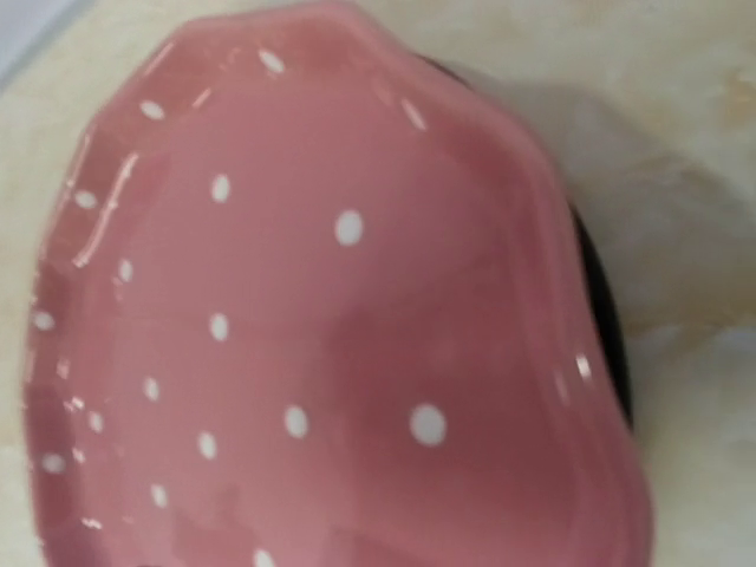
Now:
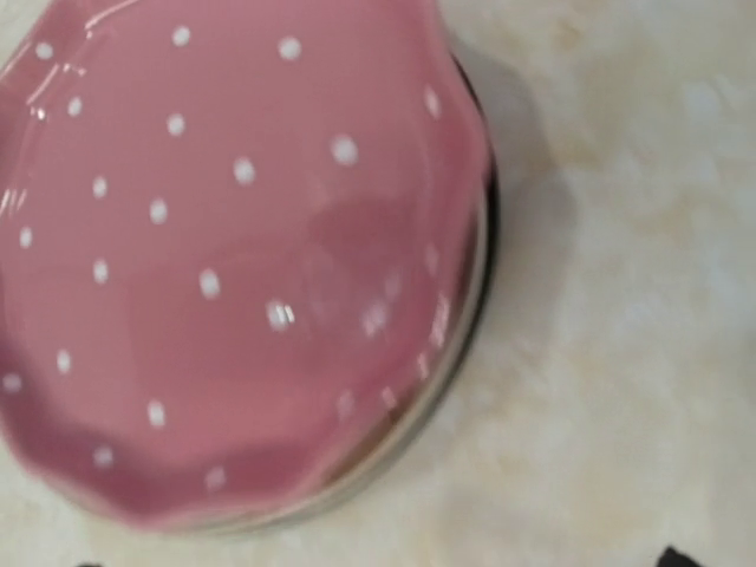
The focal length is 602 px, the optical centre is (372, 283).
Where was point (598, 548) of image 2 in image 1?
out of view
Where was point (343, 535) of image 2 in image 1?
out of view
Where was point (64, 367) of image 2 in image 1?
out of view
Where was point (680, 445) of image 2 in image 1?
out of view
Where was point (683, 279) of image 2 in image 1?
out of view
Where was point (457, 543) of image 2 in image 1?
out of view
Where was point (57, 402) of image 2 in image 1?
out of view
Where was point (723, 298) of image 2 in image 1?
out of view
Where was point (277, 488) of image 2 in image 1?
out of view
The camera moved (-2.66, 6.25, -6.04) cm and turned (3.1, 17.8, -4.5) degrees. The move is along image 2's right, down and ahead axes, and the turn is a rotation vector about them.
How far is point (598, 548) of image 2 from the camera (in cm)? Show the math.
Match in image 1: out of view, so can't triangulate
Depth by eye ~ 18.5 cm
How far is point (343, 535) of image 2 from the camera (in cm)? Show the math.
Match in image 1: out of view, so can't triangulate
Depth by eye ~ 20.6 cm
